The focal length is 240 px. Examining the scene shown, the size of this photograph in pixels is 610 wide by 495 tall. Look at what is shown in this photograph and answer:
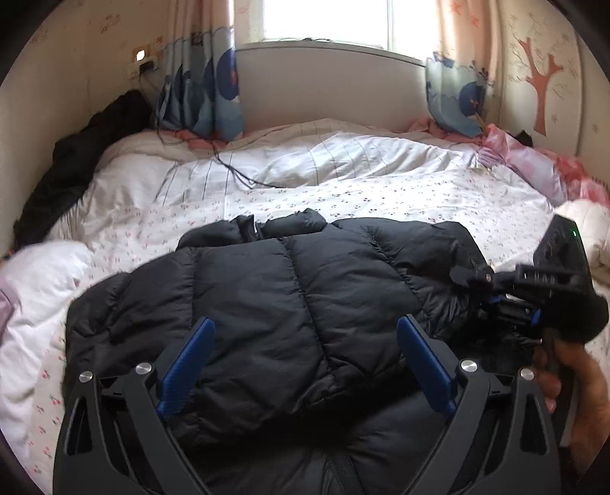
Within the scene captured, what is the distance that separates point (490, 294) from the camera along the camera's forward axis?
0.696 ft

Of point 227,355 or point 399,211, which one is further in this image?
point 399,211

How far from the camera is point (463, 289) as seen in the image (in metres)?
0.228

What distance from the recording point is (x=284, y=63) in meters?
0.699

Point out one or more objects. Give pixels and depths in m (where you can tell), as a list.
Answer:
- dark garment (76, 171)
- cherry-print bed sheet (381, 198): 0.508 m
- striped duvet (343, 160): 0.623 m
- black puffer jacket (290, 301)
- thin cable (244, 175)
- white pillow (42, 274)

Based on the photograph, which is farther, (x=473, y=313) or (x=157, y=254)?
(x=157, y=254)

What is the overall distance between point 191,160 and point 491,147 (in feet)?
3.703

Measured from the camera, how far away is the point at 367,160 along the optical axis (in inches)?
25.14

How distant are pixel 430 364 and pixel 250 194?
1.736 feet

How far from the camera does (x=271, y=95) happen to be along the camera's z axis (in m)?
0.775

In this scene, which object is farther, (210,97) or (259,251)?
(210,97)

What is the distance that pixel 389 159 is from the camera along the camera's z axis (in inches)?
25.51

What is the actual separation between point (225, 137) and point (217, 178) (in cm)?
32.2

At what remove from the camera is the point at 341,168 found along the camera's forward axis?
0.610 metres

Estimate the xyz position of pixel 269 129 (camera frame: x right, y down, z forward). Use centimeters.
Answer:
(-13.5, -48.5, 81.1)

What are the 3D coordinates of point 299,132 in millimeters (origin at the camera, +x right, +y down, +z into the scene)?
(-18, -448, 779)

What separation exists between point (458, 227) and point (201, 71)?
906 mm

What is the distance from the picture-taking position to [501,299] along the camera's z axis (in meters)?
0.204
